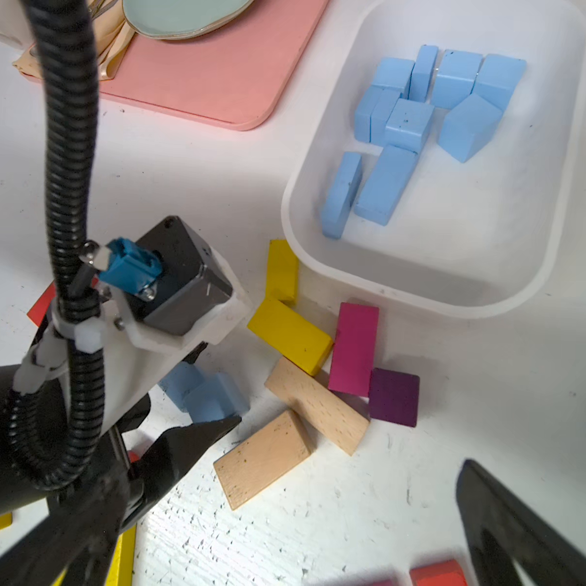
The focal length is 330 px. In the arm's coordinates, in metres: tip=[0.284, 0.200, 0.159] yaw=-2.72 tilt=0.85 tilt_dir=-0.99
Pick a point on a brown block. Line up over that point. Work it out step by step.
Brown block: at (316, 404)
Spot straight below the gripper: (332, 449)
Gap right in the picture ≈ -0.009 m
Gap up in the picture ≈ 0.027 m
Picture right, in the arm's axes = (cos(yaw), sin(yaw)) = (cos(-2.72), sin(-2.72)) = (-0.912, -0.409)
Picture up, in the arm's axes = (-sin(yaw), cos(yaw)) = (0.409, -0.912)
Move = gap right × picture right + gap up × picture up = -0.009 × (-0.912, -0.409) + 0.027 × (0.409, -0.912) = (0.019, -0.021) m
New position = tip + move = (0.284, 0.200) + (0.019, -0.021) = (0.303, 0.179) m
Length of the move = √(0.019² + (-0.021)²) = 0.028 m
Lined up to begin with (within 0.02 m)? 0.028 ≥ 0.02, so no
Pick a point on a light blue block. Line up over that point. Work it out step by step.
Light blue block: at (384, 186)
Spot straight below the gripper: (332, 449)
Gap right in the picture ≈ 0.051 m
Gap up in the picture ≈ 0.184 m
Picture right, in the arm's axes = (cos(yaw), sin(yaw)) = (cos(-2.72), sin(-2.72)) = (-0.912, -0.409)
Picture up, in the arm's axes = (-sin(yaw), cos(yaw)) = (0.409, -0.912)
Move = gap right × picture right + gap up × picture up = 0.051 × (-0.912, -0.409) + 0.184 × (0.409, -0.912) = (0.029, -0.189) m
New position = tip + move = (0.284, 0.200) + (0.029, -0.189) = (0.313, 0.011) m
Length of the move = √(0.029² + (-0.189)²) = 0.191 m
Lined up to begin with (within 0.02 m)? 0.191 ≥ 0.02, so no
